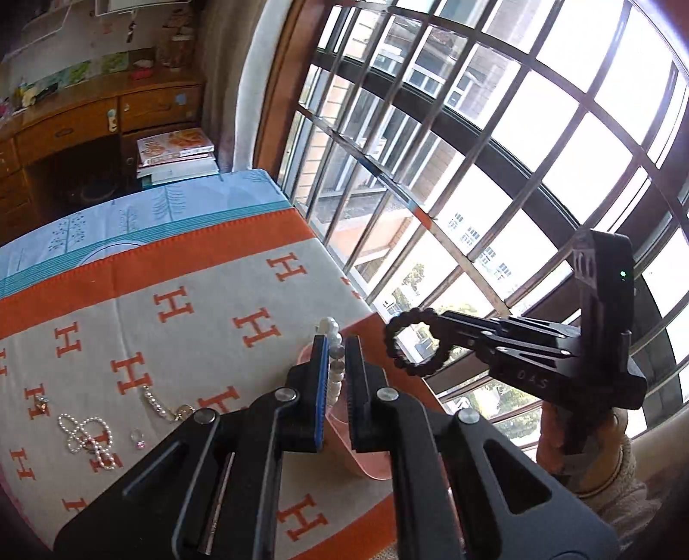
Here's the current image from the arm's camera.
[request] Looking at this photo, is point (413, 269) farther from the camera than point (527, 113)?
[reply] yep
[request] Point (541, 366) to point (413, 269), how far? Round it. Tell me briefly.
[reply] It comes to 51 cm.
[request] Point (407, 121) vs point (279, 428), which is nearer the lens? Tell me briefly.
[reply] Point (279, 428), I think.
